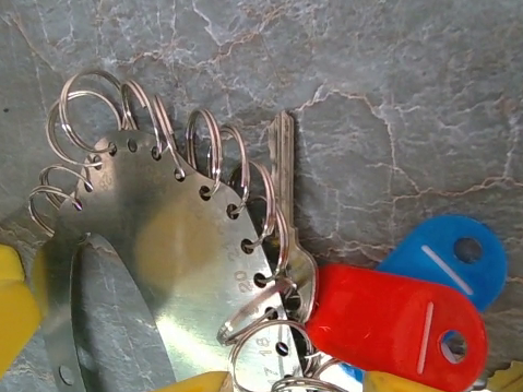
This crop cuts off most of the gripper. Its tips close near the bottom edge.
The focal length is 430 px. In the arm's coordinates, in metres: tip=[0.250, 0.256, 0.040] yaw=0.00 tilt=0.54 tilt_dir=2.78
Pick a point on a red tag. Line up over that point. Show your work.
Red tag: at (381, 321)
Going straight down, the gripper lands at: (325, 361)
Gap right in the picture: about 0.013 m
Gap up in the picture: about 0.014 m
Picture right, in the arm's axes = (cos(yaw), sin(yaw)) = (cos(0.00), sin(0.00)) = (1.000, 0.000)
Picture up, in the arm's axes = (-sin(yaw), cos(yaw)) = (0.000, 1.000)
Move = gap right * picture right + gap up * picture up = 0.013 * (1.000, 0.000) + 0.014 * (0.000, 1.000) = (0.013, 0.014) m
Target = tip + move = (0.250, 0.256) + (0.013, 0.014) = (0.263, 0.270) m
Distance to move = sqrt(0.013^2 + 0.014^2) = 0.019 m
Already lined up (within 0.02 m)? 0.019 < 0.02, so yes
